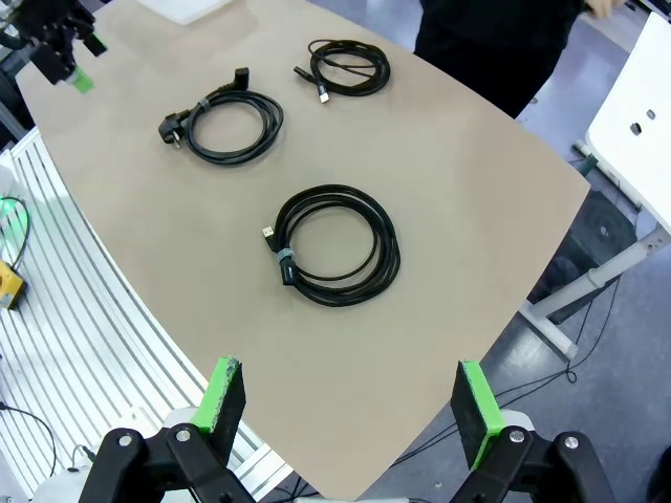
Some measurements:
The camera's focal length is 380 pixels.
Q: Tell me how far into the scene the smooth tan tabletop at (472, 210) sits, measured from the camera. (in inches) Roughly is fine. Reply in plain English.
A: 19 in from the camera.
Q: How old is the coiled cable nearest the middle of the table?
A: Can't tell from the photo
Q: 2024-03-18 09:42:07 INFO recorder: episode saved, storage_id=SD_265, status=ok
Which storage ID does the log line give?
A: The storage ID is SD_265.
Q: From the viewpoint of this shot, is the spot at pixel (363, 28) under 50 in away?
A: yep
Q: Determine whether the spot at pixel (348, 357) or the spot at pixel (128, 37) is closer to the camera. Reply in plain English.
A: The spot at pixel (348, 357) is nearer.
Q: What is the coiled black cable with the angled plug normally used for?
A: Supplying mains power to a device
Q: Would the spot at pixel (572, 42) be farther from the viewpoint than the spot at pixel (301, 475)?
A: yep
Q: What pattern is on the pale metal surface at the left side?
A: Long parallel grooves
